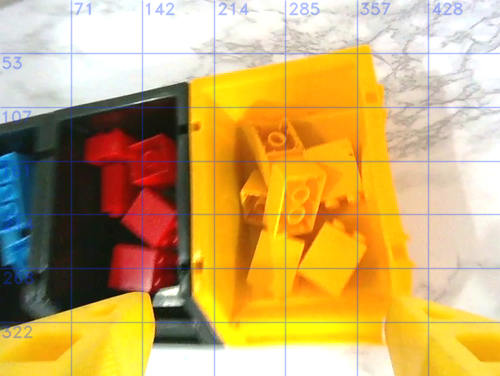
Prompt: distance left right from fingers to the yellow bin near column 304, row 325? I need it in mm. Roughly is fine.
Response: 21 right

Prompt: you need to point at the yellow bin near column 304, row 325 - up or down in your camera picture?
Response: down

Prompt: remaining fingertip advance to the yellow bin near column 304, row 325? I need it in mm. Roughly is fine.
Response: 94

